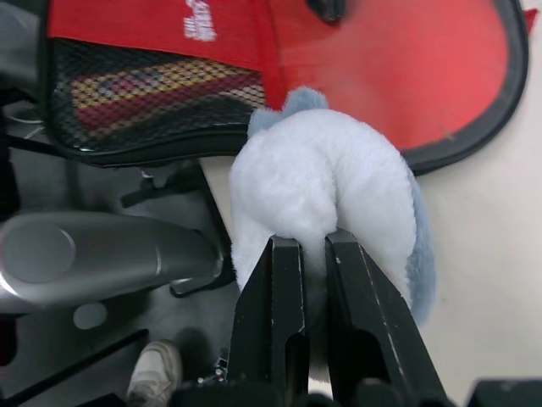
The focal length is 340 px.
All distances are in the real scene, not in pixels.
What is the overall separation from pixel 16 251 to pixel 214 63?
0.800 feet

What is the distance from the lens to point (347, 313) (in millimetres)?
64

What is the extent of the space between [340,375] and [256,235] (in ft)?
0.140

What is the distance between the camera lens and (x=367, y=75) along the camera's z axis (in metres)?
0.195

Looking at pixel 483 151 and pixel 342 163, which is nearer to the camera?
pixel 342 163

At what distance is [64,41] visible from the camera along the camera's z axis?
0.617 ft

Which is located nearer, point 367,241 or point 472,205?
point 367,241

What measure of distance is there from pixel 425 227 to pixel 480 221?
12.3 cm

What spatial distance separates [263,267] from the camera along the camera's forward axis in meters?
0.076

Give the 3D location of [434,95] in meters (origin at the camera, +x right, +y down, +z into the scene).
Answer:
(0.098, -0.063, 0.194)

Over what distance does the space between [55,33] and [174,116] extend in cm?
8.4

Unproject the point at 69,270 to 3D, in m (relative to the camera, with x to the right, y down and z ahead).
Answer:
(-0.188, 0.065, 0.318)

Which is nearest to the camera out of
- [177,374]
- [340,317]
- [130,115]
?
[340,317]

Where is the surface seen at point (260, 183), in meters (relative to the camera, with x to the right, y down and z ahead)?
(-0.002, -0.005, 0.092)

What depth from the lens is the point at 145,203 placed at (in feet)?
2.997

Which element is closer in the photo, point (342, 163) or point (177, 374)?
point (342, 163)

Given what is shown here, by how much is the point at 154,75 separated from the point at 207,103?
34 millimetres

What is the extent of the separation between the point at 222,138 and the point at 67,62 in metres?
0.100

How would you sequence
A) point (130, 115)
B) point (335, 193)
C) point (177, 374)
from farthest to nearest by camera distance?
point (177, 374), point (130, 115), point (335, 193)

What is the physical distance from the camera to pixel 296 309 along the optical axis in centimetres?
6.4

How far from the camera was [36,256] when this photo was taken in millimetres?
299

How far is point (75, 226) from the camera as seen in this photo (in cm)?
33.9

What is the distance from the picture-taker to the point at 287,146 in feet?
0.309
